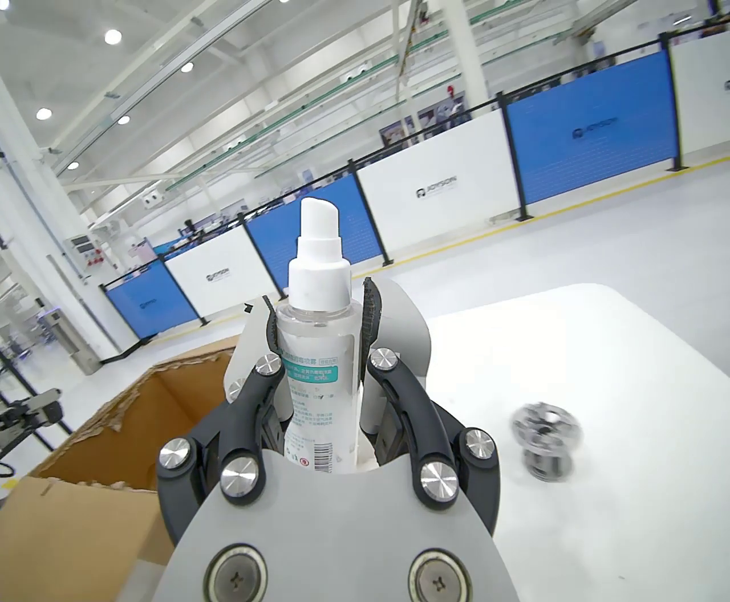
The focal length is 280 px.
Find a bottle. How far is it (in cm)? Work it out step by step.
Location: (320, 320)
Endpoints: (278, 334), (359, 336)
Apparent size = √((359 − 278)² + (336 − 334)²) = 81 px
True size ≈ 3.2 cm
Distance from the camera = focal length × true size / apparent size = 280 × 3.2 / 81 = 11.1 cm
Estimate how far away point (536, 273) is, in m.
1.775
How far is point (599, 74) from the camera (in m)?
2.094
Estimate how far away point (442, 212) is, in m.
2.790
